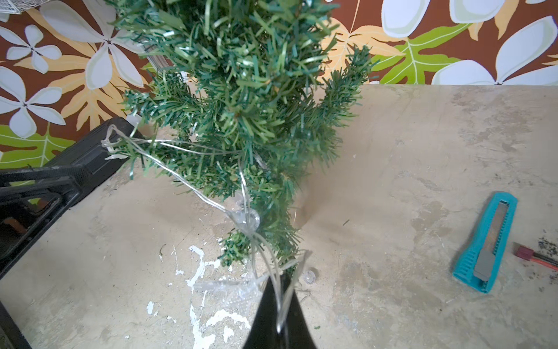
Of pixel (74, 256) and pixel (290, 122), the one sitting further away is pixel (74, 256).
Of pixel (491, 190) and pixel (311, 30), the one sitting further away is pixel (491, 190).
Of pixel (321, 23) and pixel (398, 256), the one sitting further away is pixel (398, 256).
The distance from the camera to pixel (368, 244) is 28.7 cm.
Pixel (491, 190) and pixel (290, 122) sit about 35.2 cm from each other.
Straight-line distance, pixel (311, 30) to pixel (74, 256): 58.5 cm.
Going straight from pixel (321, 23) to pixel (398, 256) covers 28.7 cm.
